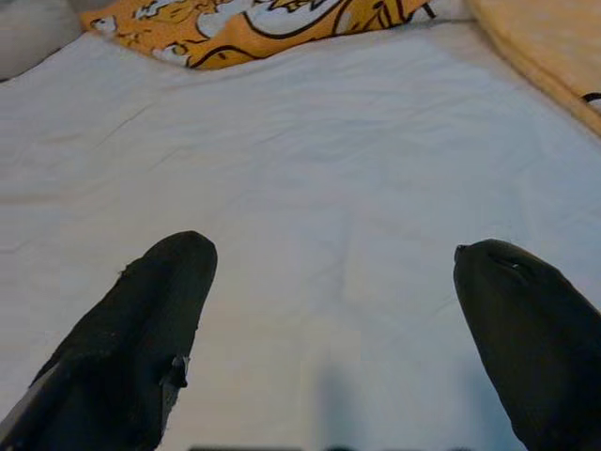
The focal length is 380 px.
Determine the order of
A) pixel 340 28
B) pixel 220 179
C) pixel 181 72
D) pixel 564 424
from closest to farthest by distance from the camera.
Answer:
pixel 564 424 < pixel 220 179 < pixel 340 28 < pixel 181 72

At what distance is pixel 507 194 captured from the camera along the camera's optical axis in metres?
0.291

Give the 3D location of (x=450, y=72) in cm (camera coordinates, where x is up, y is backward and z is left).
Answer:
(16.5, -40.4, -15.4)

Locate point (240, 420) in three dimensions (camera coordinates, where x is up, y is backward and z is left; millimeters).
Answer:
(-120, -238, 40)

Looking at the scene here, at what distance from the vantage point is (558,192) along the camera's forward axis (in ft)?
0.925

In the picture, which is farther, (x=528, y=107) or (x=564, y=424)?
(x=528, y=107)

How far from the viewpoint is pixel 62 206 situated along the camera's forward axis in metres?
0.446

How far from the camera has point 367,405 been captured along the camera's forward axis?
225 mm

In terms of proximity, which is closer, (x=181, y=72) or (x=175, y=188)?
(x=175, y=188)

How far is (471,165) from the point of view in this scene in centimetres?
31.8

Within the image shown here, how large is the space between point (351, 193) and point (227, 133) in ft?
0.626

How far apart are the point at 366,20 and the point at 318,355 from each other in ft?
1.430

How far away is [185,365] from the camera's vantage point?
0.266ft

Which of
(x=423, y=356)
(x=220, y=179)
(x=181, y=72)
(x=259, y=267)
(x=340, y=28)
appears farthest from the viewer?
(x=181, y=72)

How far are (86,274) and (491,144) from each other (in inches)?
15.19

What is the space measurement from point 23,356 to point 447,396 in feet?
1.079

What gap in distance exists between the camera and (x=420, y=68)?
16.63 inches

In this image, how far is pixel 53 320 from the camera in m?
0.331

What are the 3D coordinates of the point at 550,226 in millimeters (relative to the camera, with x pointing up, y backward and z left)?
(1, -266, -172)

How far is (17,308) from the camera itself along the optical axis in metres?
0.354

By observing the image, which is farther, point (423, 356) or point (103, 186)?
point (103, 186)

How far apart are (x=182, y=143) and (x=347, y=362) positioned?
13.24 inches
